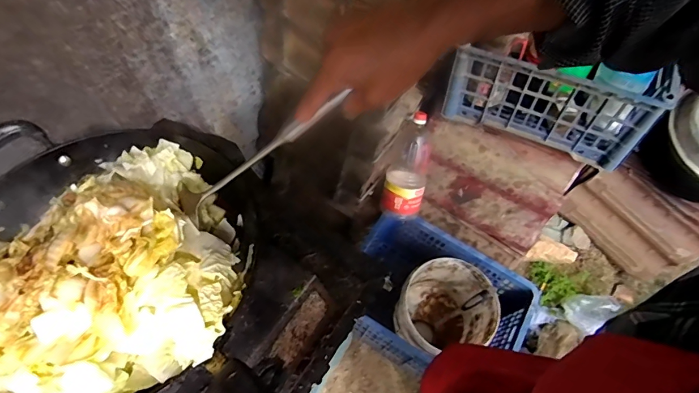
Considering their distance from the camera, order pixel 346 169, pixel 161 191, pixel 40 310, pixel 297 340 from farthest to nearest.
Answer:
pixel 346 169 > pixel 297 340 > pixel 161 191 > pixel 40 310

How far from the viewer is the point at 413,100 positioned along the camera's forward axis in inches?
43.58

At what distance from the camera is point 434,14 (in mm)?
290

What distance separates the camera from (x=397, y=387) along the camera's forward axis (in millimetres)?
1268

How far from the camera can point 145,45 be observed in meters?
0.837

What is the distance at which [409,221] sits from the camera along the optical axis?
1.228 meters

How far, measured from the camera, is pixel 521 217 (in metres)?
1.114

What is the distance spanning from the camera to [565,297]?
55.50 inches

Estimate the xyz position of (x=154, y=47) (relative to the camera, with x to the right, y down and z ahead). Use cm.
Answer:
(-40.9, -31.4, 85.8)

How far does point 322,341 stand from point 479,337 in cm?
71.6

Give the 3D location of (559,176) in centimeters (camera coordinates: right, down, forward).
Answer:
(54.0, -5.0, 105.1)

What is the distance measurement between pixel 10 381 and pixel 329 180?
3.424ft

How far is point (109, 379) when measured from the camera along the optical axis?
1.252ft

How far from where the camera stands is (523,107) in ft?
3.102

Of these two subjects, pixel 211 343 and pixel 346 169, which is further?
pixel 346 169

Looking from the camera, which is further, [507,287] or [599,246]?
[599,246]

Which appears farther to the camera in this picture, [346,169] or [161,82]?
[346,169]

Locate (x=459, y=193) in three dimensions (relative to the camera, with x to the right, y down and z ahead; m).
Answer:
(0.316, -0.007, 1.172)

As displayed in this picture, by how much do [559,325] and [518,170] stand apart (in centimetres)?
65.9

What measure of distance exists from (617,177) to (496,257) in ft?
1.545

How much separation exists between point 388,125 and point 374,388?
804 mm

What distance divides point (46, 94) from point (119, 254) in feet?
1.646

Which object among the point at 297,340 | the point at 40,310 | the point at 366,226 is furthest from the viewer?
the point at 366,226
